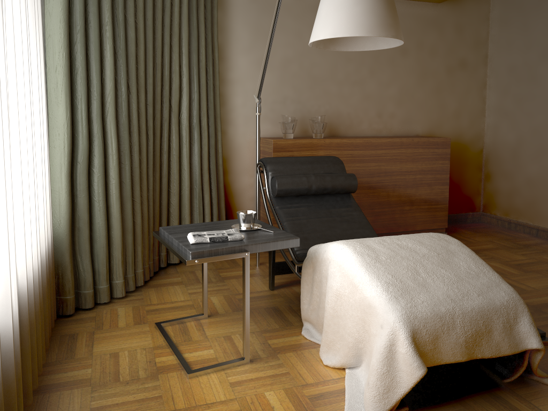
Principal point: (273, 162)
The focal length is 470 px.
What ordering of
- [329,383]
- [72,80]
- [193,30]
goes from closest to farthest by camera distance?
[329,383] < [72,80] < [193,30]

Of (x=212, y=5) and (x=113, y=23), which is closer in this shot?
(x=113, y=23)

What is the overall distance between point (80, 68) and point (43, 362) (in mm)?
1418

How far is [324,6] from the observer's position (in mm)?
2155

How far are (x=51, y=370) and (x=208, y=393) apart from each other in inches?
27.6

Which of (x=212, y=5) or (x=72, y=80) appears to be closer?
(x=72, y=80)

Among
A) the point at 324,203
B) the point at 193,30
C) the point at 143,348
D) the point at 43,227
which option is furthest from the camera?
the point at 193,30

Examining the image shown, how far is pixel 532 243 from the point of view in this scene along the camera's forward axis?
4.07 metres

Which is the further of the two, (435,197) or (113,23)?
(435,197)

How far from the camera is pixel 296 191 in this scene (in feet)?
9.58

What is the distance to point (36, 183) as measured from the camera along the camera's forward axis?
6.24 ft

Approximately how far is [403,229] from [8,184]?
3363mm

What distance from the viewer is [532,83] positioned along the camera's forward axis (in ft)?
14.1

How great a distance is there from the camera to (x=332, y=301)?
6.65 feet

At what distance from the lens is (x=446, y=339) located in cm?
169

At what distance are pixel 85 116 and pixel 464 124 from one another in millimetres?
3696

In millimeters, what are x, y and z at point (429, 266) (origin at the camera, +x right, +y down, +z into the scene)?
(643, 426, 1949)

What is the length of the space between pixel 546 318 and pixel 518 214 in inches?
85.7

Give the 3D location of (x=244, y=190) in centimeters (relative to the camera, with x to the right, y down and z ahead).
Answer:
(-26, 24, 407)

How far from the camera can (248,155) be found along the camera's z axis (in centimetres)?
405

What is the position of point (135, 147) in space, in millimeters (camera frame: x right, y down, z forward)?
(-841, -91, 2862)

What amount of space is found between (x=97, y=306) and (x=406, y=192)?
263cm

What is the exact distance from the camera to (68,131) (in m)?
2.42
